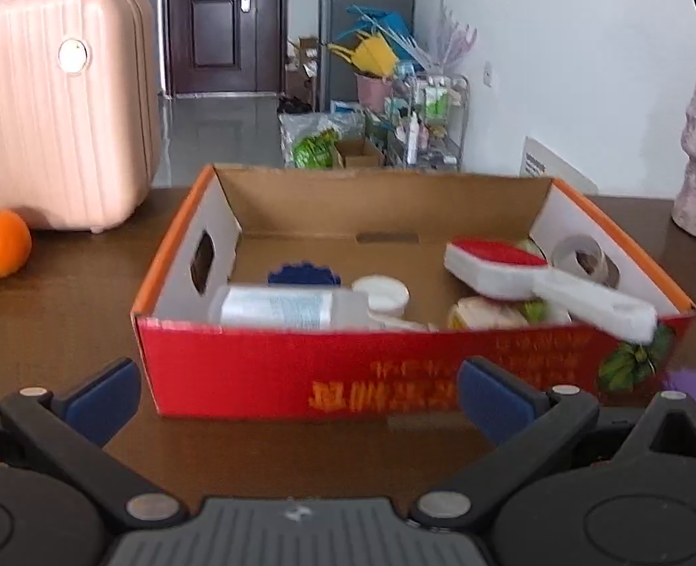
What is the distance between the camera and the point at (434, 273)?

Around 42.0 cm.

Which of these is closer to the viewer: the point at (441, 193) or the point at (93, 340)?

The point at (93, 340).

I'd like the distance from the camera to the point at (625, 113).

Around 98.3 cm.

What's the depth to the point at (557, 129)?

Around 129.2 cm.

